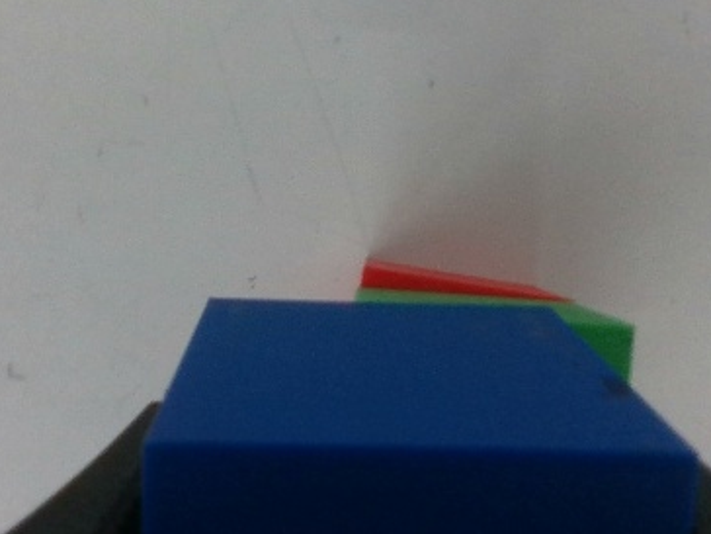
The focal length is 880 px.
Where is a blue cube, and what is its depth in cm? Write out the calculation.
Location: (420, 450)
Edge pixels: (145, 447), (690, 447)
Size in pixels = 690 - 145 = 545 px
Physical size ~ 5.6 cm
Distance = focal length * physical size / size in pixels = 880 * 5.6 / 545 = 9.0 cm
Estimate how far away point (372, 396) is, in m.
0.099
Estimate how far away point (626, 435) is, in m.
0.093
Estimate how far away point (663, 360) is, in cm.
24.6
